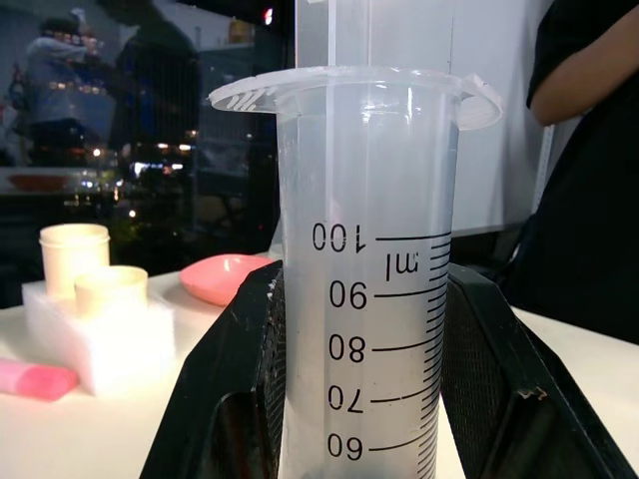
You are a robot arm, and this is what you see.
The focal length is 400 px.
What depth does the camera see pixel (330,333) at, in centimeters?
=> about 7.4 cm
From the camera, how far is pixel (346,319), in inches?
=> about 2.8 in
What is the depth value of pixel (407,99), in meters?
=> about 0.068 m
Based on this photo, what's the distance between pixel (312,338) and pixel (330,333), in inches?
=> about 0.2 in
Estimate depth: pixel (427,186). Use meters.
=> about 0.071 m
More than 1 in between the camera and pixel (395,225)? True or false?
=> true
